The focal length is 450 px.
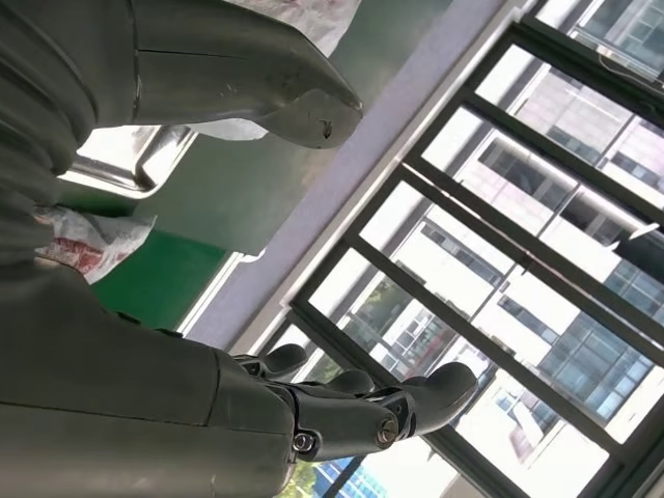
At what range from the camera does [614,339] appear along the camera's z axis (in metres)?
2.520

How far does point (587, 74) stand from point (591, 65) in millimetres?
69

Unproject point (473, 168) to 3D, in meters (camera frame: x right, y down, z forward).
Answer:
(0.954, -0.540, 2.959)

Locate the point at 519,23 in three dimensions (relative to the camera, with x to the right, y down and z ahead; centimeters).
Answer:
(121.8, -146.8, 284.0)

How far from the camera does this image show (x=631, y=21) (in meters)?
2.723

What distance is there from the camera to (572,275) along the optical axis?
2647 mm

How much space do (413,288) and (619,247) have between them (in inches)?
50.28

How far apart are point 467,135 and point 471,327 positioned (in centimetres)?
129.1

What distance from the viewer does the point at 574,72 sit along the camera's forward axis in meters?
2.760

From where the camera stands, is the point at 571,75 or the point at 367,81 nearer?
the point at 367,81

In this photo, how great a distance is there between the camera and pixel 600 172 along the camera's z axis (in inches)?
104.54

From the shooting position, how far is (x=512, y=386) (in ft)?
8.590

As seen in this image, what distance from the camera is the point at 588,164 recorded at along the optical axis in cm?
268.6

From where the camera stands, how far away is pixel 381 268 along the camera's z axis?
305.9 cm

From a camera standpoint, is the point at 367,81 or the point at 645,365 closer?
the point at 367,81

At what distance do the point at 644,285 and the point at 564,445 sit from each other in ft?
3.405

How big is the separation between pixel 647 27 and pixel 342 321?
2.711m

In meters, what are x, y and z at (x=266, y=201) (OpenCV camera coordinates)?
(-0.096, -0.070, 0.667)

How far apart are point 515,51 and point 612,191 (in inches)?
44.83

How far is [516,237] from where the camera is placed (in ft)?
9.155

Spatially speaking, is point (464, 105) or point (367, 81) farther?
point (464, 105)
